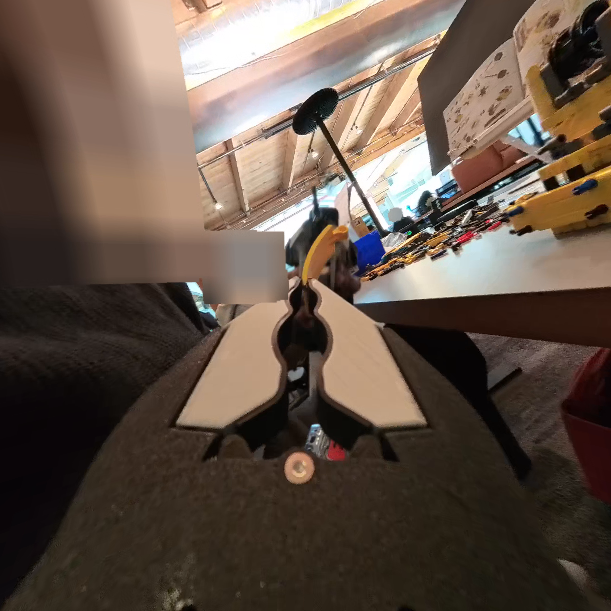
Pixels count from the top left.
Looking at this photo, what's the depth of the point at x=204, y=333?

37.1 centimetres.

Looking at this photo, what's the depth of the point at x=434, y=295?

22.0 centimetres.

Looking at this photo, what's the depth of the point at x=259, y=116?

258.6 centimetres.

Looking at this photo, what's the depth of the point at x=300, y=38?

240.1 centimetres.

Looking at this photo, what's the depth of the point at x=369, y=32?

264.3 centimetres.

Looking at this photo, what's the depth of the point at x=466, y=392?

41.6 centimetres.

